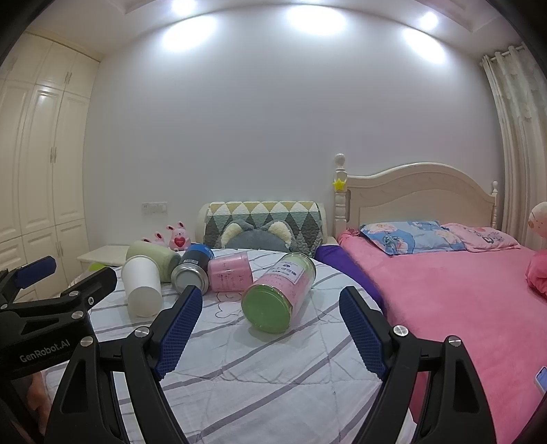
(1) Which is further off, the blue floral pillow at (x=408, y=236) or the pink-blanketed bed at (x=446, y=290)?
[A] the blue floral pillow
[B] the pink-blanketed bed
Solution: [A]
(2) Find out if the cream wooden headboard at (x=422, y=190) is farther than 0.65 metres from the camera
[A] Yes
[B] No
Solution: [A]
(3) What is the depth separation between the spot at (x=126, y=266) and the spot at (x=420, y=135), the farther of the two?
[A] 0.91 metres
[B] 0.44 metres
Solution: [A]
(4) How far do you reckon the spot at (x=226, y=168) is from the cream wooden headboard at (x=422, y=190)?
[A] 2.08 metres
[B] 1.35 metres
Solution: [B]
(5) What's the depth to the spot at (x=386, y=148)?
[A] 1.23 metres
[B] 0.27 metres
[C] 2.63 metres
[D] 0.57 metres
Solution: [A]
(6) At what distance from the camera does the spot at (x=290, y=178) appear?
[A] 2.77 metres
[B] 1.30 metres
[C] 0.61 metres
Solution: [B]
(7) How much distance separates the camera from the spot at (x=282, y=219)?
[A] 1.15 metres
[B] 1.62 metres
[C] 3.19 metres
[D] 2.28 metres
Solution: [A]
